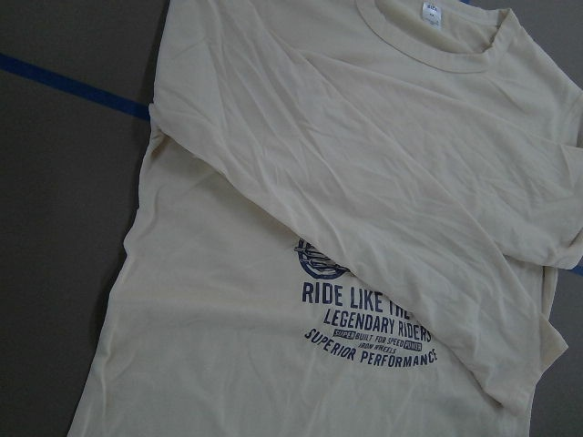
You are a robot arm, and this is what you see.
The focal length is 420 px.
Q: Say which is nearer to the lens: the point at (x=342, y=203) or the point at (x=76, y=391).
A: The point at (x=76, y=391).
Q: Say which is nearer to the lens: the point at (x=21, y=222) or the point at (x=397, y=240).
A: The point at (x=21, y=222).
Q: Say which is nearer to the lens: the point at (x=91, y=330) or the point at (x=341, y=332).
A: The point at (x=91, y=330).
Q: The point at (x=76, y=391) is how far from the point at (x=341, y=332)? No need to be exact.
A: 195 mm.
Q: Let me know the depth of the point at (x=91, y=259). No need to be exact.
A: 286 mm.
